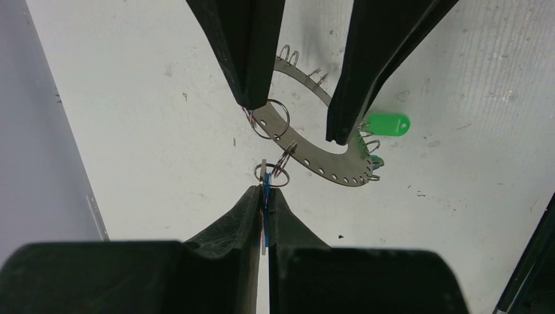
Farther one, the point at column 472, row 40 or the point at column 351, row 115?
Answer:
The point at column 472, row 40
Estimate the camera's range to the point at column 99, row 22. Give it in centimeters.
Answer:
39.1 centimeters
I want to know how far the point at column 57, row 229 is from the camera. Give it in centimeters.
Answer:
58.1 centimeters
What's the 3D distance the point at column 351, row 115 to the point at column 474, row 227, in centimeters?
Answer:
29.9 centimeters
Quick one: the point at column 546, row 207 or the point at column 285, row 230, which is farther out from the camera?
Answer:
The point at column 546, row 207
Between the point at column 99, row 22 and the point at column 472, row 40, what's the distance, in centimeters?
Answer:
45.0 centimeters
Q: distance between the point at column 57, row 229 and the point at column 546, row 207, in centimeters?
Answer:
78.5 centimeters
